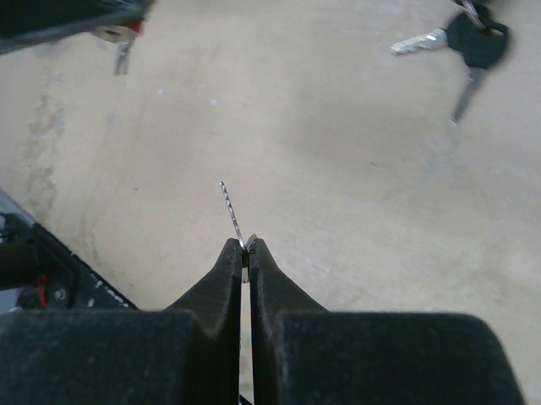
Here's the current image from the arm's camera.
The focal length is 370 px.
between the point at (418, 268) and the point at (189, 293) which is further from camera
Answer in JSON. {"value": "point at (418, 268)"}
Tell me whether the point at (265, 286) is closer to the camera than the point at (516, 143). Answer in JSON. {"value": true}
distance camera the point at (421, 164)
Use mm. Answer in JSON. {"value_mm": 236}
i need the depth for the point at (390, 194)
Use mm. Answer in JSON. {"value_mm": 247}
